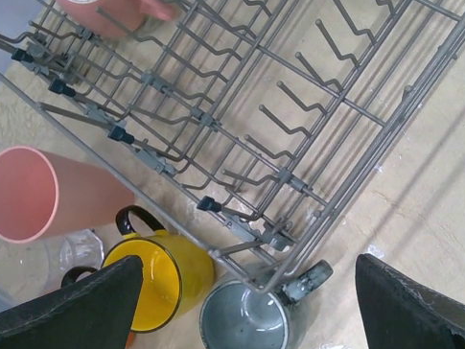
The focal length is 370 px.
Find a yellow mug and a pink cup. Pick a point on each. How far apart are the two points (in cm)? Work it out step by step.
Yellow mug: pixel (177, 268), depth ~ 33.3 cm
Pink cup: pixel (40, 195), depth ~ 38.7 cm
Difference across the image ~ 17.1 cm
Depth difference = 38.7 - 33.3 = 5.4 cm
Total distance = sqrt(difference across the image**2 + depth difference**2) = sqrt(17.1**2 + 5.4**2) = 17.9 cm
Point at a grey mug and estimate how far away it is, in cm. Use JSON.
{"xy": [251, 331], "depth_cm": 38.9}
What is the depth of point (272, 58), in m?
0.397
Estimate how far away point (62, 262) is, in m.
0.468
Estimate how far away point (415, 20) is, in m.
0.363
